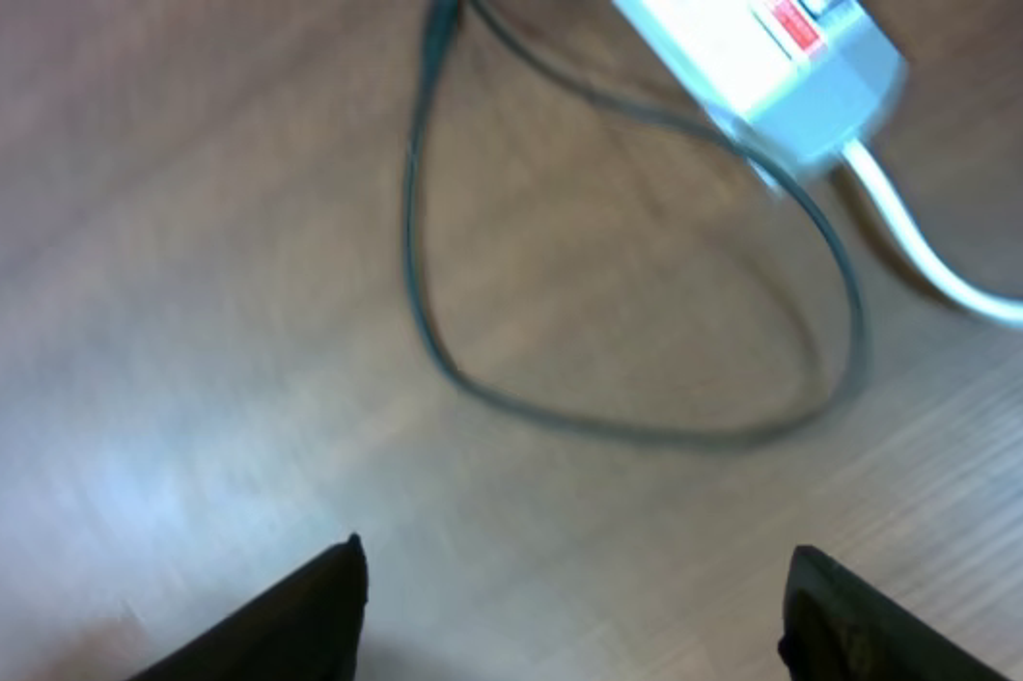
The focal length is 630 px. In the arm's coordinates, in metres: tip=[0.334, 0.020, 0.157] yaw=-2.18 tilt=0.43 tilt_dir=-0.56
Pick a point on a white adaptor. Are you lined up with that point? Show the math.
White adaptor: at (788, 66)
Going straight down, the gripper lands at: (585, 430)
Offset right in the image ≈ 0.074 m
Offset up in the image ≈ 0.138 m
Image right, in the arm's axes = (cos(yaw), sin(yaw)) = (cos(-2.18), sin(-2.18)) = (-0.572, -0.820)
Image up, in the arm's axes = (-sin(yaw), cos(yaw)) = (0.820, -0.572)
Move = offset right × image right + offset up × image up = 0.074 × (-0.572, -0.820) + 0.138 × (0.820, -0.572) = (0.071, -0.140) m
Target = tip + move = (0.334, 0.020) + (0.071, -0.140) = (0.405, -0.120) m
Length of the move = √(0.071² + (-0.140)²) = 0.157 m
Lined up (within 0.02 m)? 0.157 ≥ 0.02, so no
